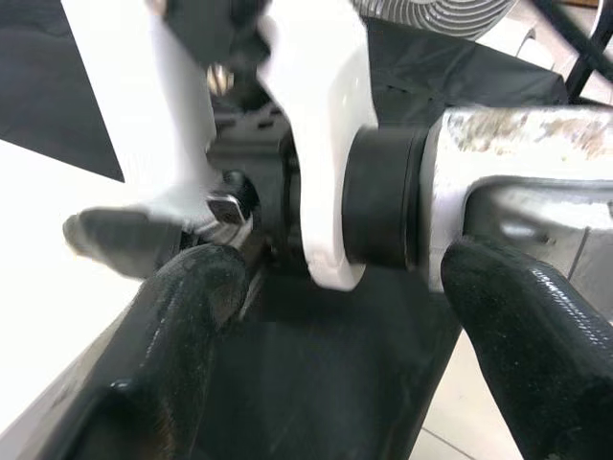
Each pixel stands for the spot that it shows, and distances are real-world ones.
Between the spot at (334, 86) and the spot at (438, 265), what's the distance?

around 5.4 cm

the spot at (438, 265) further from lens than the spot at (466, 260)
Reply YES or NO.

YES

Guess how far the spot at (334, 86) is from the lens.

around 9.3 cm

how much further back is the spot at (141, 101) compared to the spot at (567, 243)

around 2.0 cm

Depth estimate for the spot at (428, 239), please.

around 10.3 cm

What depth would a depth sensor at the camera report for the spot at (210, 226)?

around 11.9 cm

